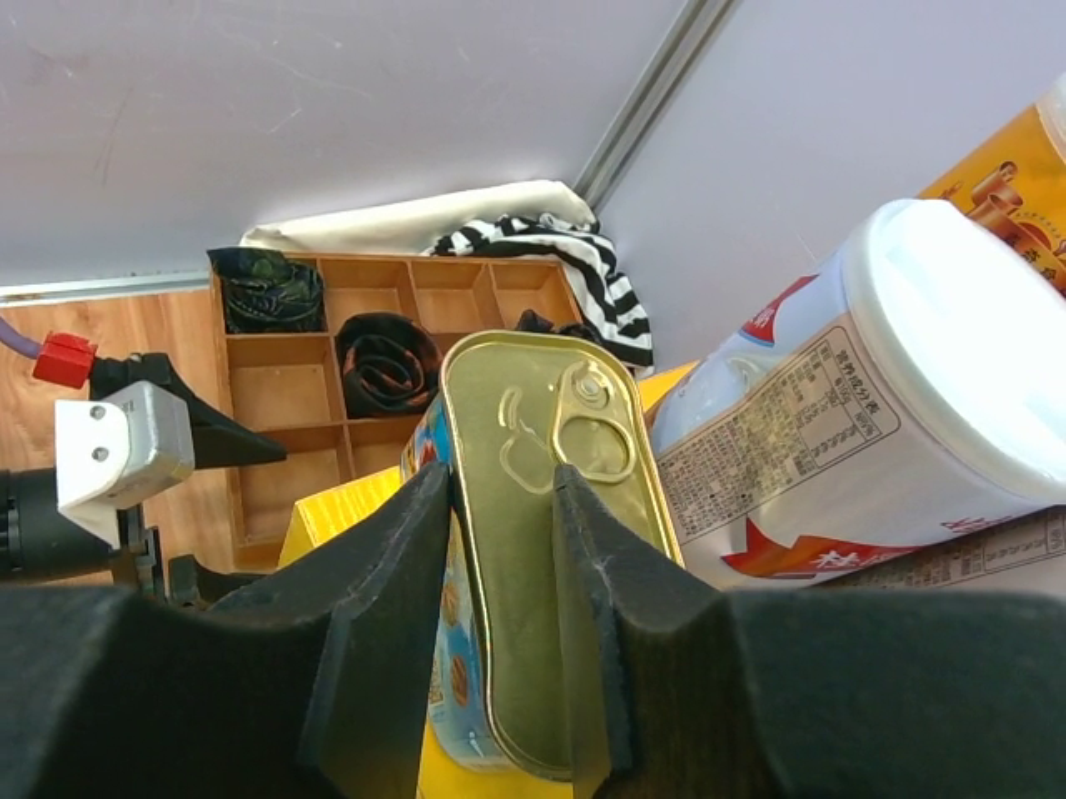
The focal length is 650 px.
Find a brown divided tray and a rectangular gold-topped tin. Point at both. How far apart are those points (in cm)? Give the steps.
Brown divided tray: pixel (278, 382), depth ~ 55.8 cm
Rectangular gold-topped tin: pixel (530, 403), depth ~ 15.9 cm
Offset across the image ~ 21.6 cm
Depth offset = 55.8 - 15.9 = 39.9 cm
Straight-line distance = sqrt(offset across the image**2 + depth offset**2) = sqrt(21.6**2 + 39.9**2) = 45.4 cm
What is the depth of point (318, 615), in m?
0.065
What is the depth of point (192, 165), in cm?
53.3
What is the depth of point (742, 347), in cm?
14.8
